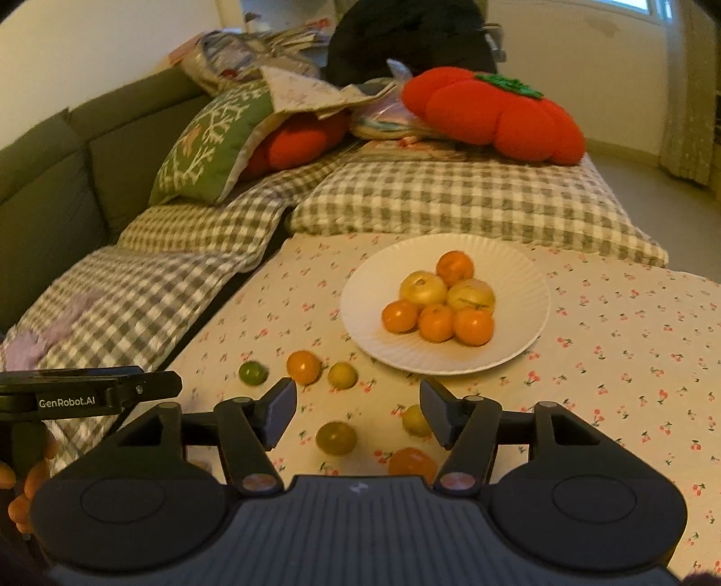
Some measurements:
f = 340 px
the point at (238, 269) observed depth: 0.455 meters.
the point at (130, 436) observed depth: 0.065 meters.
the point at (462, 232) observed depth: 0.453 meters.
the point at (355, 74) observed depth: 0.967 meters.
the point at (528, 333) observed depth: 0.267 meters.
